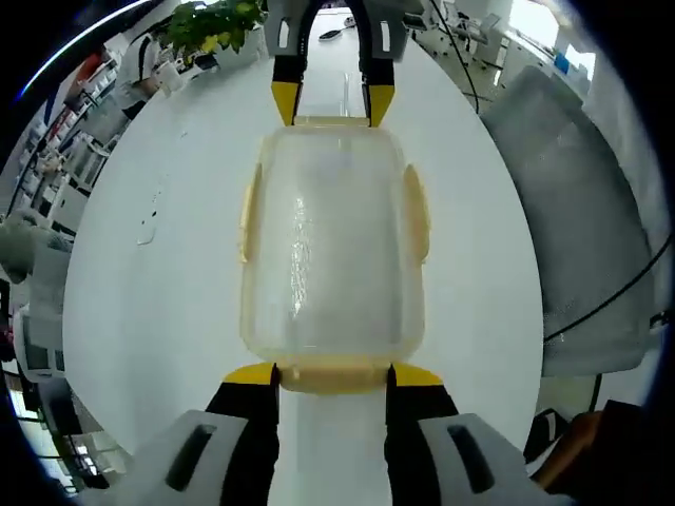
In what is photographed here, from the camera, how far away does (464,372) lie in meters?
0.189

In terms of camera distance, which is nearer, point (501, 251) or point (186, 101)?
point (501, 251)

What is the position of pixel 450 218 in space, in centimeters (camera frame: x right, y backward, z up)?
(14.0, -24.0, 5.0)

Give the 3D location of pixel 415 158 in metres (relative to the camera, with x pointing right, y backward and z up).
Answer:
(0.111, -0.271, 0.141)

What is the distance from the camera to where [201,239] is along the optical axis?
274 mm

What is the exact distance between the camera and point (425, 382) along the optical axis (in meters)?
0.081

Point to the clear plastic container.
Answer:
(331,244)

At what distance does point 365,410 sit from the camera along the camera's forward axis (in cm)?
19.2

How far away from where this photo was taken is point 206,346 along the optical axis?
0.755 feet

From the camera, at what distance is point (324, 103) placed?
32.9cm

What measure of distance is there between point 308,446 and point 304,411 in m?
0.048

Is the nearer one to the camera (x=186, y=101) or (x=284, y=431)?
(x=284, y=431)

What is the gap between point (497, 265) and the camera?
21.6 cm

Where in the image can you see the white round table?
[136, 317]

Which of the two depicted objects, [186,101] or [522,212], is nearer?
[522,212]

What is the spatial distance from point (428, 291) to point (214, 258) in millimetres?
262

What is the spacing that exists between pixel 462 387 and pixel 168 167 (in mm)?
619

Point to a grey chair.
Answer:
[569,210]

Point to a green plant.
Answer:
(210, 21)

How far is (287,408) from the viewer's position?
201 millimetres

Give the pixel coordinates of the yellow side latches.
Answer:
(251, 216)

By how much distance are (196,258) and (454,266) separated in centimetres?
32.7
